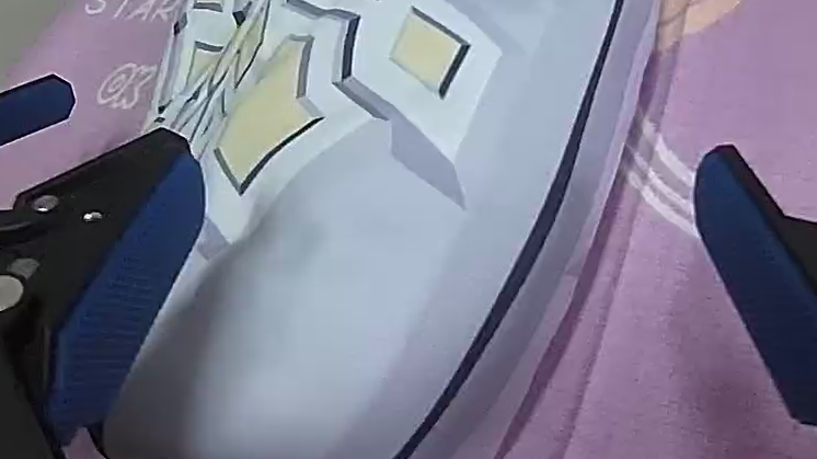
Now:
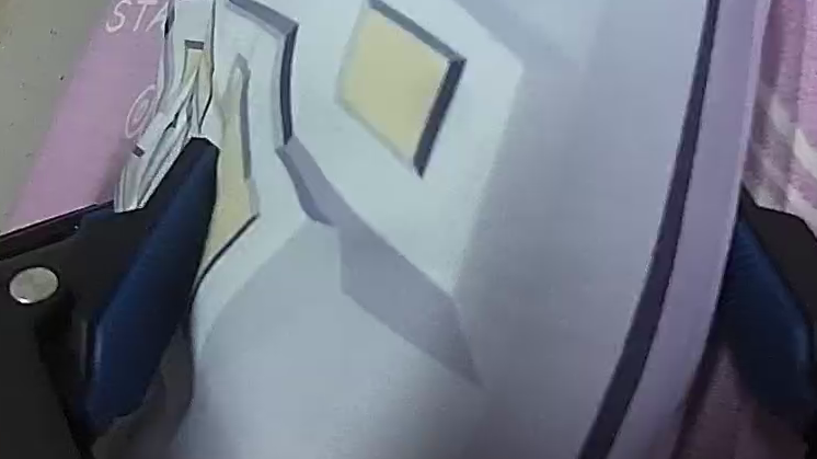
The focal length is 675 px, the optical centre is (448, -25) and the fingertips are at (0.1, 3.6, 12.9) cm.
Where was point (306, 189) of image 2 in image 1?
[365, 102]
